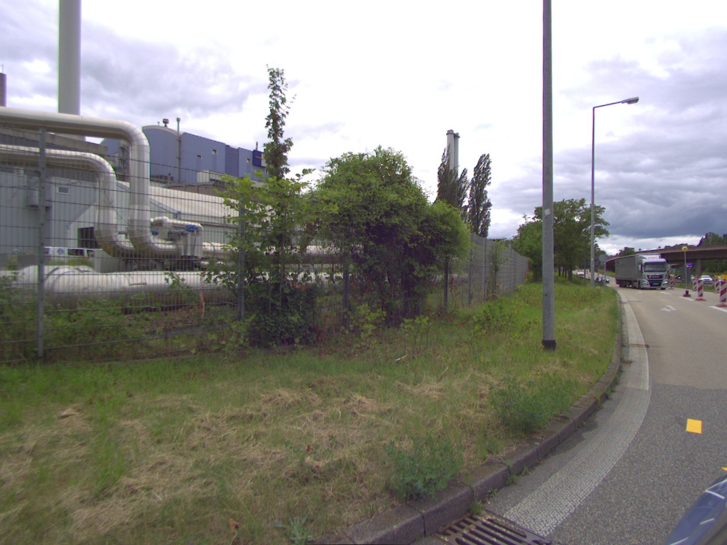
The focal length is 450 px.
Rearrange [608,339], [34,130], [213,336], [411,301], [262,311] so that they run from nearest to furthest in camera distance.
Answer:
[34,130]
[213,336]
[262,311]
[608,339]
[411,301]

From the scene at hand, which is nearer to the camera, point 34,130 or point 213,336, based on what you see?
point 34,130

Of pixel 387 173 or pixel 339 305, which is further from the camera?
pixel 387 173

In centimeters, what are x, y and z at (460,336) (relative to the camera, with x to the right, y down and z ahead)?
(182, 116, 852)

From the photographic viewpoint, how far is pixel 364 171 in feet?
30.1

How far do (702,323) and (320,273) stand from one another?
42.2 ft

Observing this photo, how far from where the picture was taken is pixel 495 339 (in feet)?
28.3

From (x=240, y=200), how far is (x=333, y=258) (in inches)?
91.4

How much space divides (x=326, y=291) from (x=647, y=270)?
2076 inches

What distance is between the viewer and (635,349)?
9.27 metres

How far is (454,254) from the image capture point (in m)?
12.1

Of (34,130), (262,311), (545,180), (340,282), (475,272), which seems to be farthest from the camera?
(475,272)

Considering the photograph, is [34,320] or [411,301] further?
[411,301]

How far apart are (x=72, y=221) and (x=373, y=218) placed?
4.79 m

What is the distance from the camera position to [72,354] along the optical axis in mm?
5331

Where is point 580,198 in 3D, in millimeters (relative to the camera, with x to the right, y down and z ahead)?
(28283, -9324, 59128)

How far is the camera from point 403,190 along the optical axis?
30.1 ft

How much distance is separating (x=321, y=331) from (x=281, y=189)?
2.81 meters

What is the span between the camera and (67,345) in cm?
535

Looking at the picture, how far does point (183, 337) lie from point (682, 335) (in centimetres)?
1164

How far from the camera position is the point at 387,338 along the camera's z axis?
8442 millimetres

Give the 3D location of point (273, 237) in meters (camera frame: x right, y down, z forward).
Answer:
(-1.43, -0.54, 7.17)

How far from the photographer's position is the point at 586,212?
54836 mm
